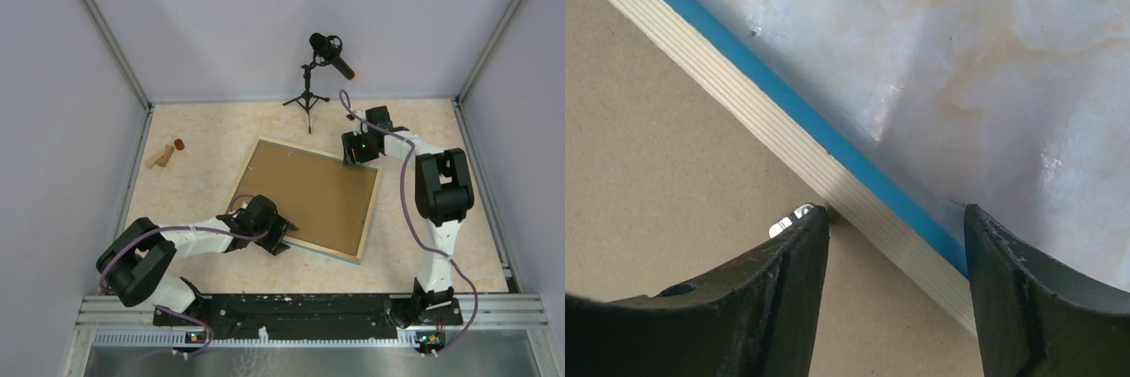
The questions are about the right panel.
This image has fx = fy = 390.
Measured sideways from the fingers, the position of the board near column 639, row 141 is 0.107 metres to the left.
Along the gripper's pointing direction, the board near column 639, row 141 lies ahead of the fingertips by 0.031 metres.
